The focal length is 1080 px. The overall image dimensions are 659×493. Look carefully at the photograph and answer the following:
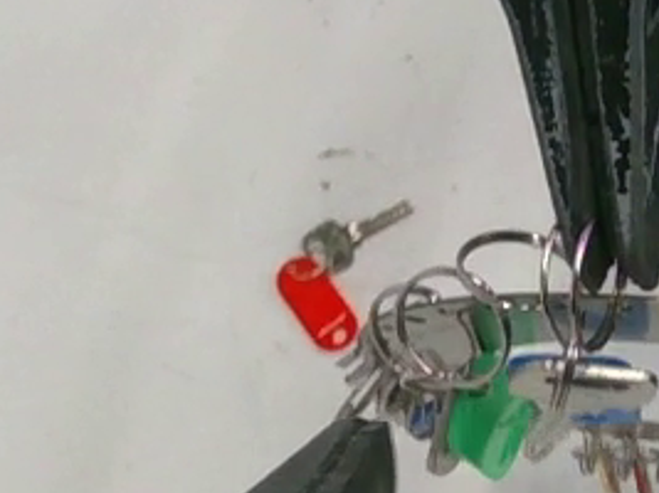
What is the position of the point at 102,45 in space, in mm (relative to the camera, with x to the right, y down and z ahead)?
(-108, -99, 569)

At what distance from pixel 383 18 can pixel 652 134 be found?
1.239 feet

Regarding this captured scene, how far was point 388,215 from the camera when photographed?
48.4 centimetres

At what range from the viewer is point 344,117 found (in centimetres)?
51.1

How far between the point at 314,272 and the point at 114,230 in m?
0.104

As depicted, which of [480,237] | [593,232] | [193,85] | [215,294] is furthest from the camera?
[193,85]

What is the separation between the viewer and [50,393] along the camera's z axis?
51.1 cm

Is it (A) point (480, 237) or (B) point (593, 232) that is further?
(A) point (480, 237)

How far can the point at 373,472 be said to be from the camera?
0.133 m

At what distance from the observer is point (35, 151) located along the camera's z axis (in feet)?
1.835

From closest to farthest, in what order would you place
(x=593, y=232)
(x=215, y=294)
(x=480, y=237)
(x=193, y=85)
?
(x=593, y=232), (x=480, y=237), (x=215, y=294), (x=193, y=85)

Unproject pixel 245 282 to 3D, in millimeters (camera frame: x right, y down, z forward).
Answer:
(-35, 17, 498)

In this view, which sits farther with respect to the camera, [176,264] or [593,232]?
[176,264]

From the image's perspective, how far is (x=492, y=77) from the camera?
49.3cm

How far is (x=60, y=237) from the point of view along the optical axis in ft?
1.766

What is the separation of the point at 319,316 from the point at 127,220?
0.111 m

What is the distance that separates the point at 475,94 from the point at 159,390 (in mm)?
194

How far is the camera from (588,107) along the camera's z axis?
153 mm

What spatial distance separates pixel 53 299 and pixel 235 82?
132mm

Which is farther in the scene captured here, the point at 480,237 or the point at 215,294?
the point at 215,294

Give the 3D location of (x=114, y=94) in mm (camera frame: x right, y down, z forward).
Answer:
(-101, -73, 557)

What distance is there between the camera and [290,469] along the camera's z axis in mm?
123

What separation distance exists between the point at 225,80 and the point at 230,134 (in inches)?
1.15
